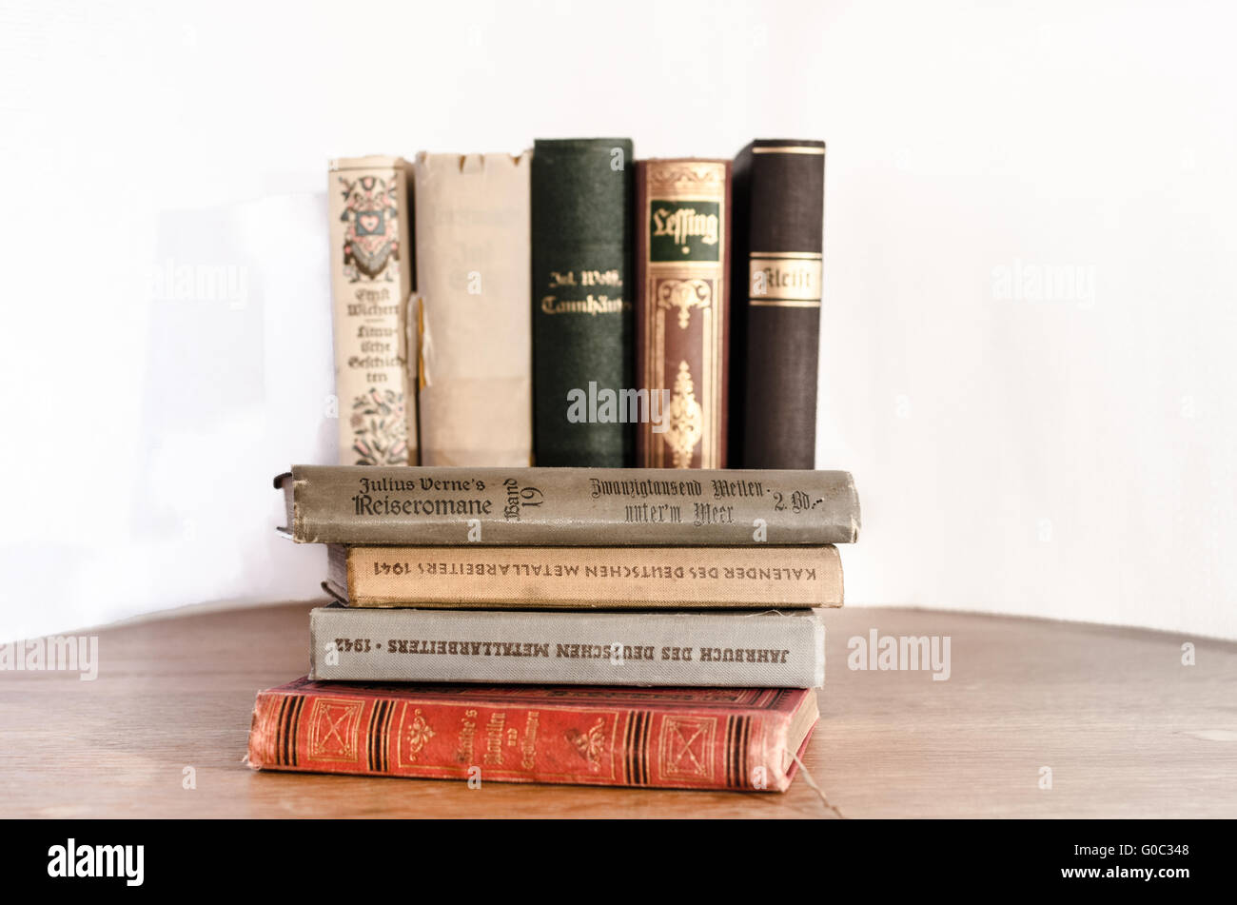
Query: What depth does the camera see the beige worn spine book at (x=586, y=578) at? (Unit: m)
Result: 0.574 m, roughly.
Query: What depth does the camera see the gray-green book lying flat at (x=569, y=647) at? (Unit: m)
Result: 0.569 m, roughly.
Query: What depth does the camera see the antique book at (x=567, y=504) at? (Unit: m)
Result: 0.575 m, roughly.
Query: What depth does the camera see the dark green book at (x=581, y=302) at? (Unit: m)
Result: 0.652 m, roughly.
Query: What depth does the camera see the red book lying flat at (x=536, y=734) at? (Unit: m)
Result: 0.537 m, roughly.
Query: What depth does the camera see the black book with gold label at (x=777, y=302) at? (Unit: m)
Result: 0.643 m, roughly.
